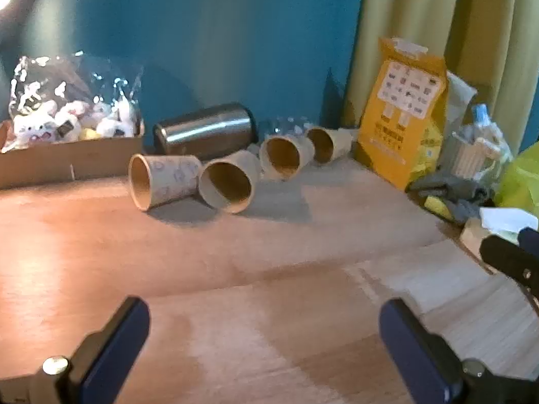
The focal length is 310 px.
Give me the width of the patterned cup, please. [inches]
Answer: 2.3
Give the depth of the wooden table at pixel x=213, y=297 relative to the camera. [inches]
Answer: 11.4
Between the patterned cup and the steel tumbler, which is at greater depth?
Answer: steel tumbler
